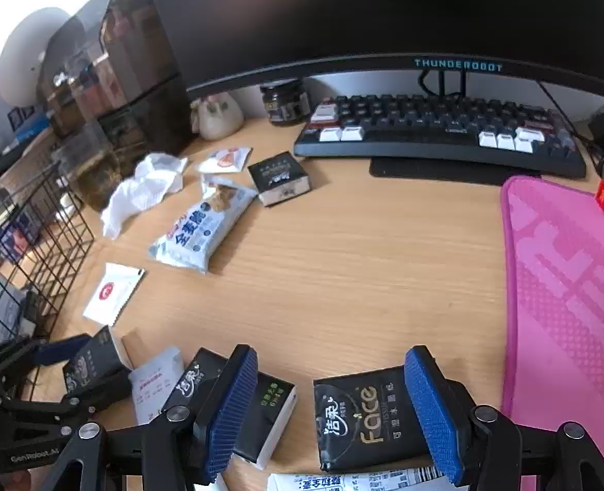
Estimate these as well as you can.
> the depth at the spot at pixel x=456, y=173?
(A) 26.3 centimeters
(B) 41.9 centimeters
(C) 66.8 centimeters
A
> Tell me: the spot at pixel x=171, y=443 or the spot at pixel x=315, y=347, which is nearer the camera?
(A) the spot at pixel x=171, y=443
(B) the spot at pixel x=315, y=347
A
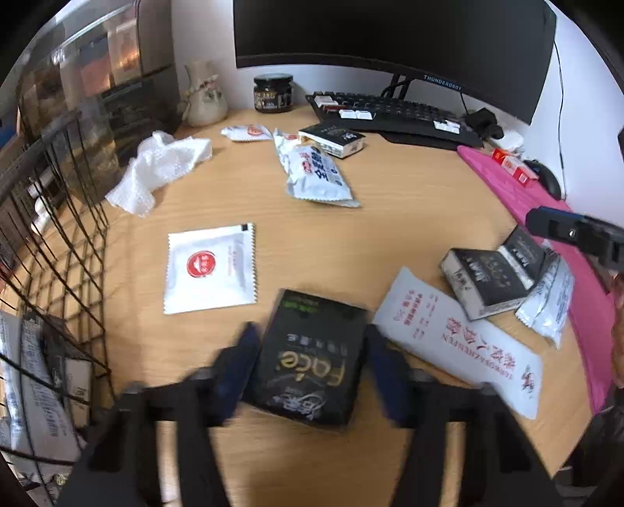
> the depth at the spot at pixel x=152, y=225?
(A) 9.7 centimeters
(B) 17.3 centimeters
B
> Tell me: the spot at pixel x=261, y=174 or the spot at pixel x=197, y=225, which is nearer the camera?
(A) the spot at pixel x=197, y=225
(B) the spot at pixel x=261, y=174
A
